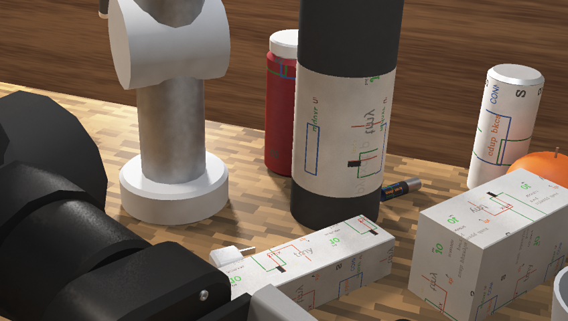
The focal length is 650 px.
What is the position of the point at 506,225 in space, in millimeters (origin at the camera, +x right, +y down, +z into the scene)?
(167, 49, 492)

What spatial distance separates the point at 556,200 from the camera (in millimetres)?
529

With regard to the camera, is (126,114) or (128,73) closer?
(128,73)

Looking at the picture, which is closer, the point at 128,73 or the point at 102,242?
the point at 102,242

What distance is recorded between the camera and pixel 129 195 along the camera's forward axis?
0.609 metres

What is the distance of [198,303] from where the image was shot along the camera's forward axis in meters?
0.295

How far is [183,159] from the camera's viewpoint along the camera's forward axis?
604mm

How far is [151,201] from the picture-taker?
23.52 inches

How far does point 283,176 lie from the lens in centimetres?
70.4

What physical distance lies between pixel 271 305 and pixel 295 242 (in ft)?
0.706

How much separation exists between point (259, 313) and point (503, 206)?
0.275 meters

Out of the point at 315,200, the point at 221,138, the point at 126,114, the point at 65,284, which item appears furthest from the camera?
the point at 126,114

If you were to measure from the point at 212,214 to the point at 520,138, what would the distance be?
0.308 meters

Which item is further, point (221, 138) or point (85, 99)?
point (85, 99)

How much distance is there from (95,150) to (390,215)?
1.110ft

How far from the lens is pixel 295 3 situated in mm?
1034

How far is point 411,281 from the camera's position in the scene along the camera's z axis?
53.4cm

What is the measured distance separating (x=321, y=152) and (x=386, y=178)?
159 mm

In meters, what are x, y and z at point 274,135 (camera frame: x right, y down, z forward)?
(-0.010, -0.026, 0.684)

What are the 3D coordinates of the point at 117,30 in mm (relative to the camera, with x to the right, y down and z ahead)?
(-142, -111, 557)

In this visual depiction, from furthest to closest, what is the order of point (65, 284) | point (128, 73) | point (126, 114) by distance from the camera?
point (126, 114)
point (128, 73)
point (65, 284)

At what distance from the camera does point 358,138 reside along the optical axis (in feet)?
1.856

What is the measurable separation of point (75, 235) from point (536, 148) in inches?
33.50
